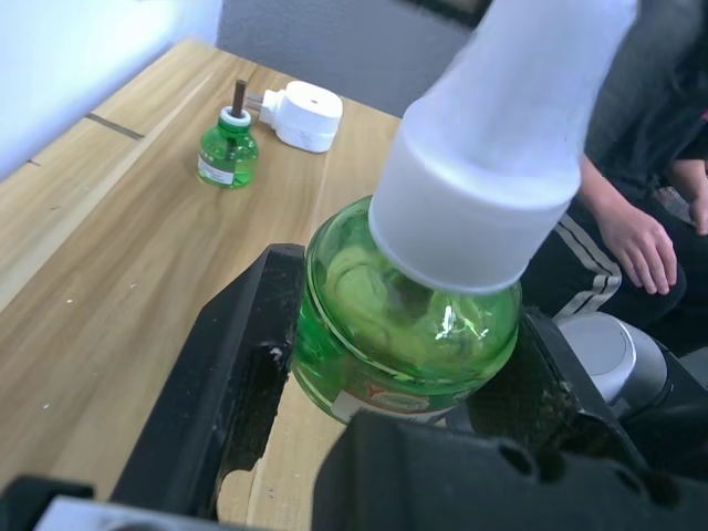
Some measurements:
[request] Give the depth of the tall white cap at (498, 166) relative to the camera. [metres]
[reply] Estimated at 0.053 m.
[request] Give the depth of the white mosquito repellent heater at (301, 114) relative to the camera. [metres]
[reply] Estimated at 0.393 m.
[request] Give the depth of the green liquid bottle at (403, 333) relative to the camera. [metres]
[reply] Estimated at 0.064 m.
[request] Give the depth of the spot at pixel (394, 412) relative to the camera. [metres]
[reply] Estimated at 0.073 m.
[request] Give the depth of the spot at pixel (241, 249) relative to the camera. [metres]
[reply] Estimated at 0.318 m.
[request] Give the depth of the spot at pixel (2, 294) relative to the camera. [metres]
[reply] Estimated at 0.240 m.
